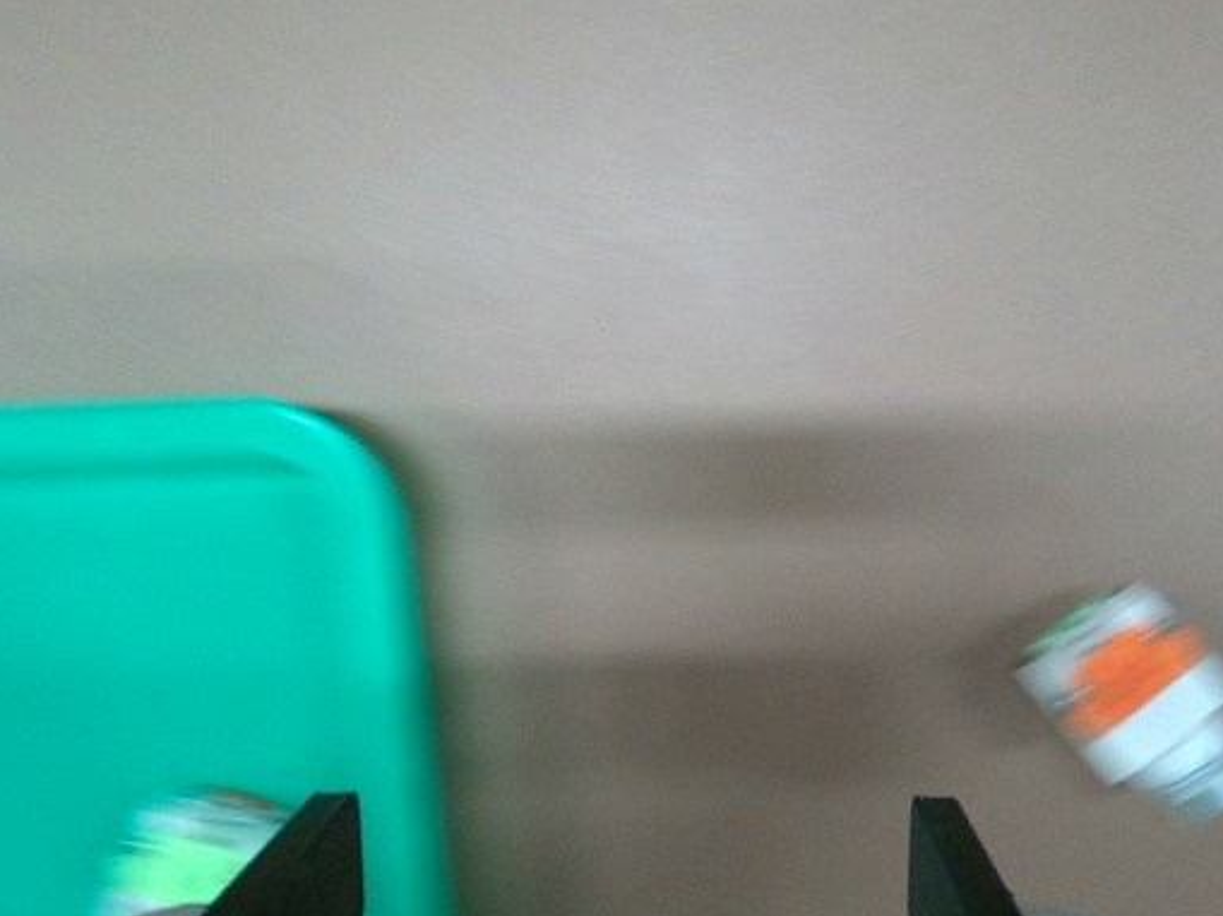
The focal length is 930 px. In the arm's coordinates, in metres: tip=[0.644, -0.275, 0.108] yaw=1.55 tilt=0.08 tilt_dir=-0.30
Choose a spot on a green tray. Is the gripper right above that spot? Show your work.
Green tray: at (169, 587)
Going straight down, the gripper lands at: (671, 605)
Offset right in the image ≈ -0.153 m
Offset up in the image ≈ 0.008 m
Image right, in the arm's axes = (cos(yaw), sin(yaw)) = (cos(1.55), sin(1.55)) = (0.021, 1.000)
Image up, in the arm's axes = (-sin(yaw), cos(yaw)) = (-1.000, 0.021)
Move = offset right × image right + offset up × image up = -0.153 × (0.021, 1.000) + 0.008 × (-1.000, 0.021) = (-0.011, -0.153) m
New position = tip + move = (0.644, -0.275) + (-0.011, -0.153) = (0.633, -0.428) m
Distance to move = √((-0.011)² + (-0.153)²) = 0.153 m
Lined up (within 0.02 m)? 0.153 ≥ 0.02, so no
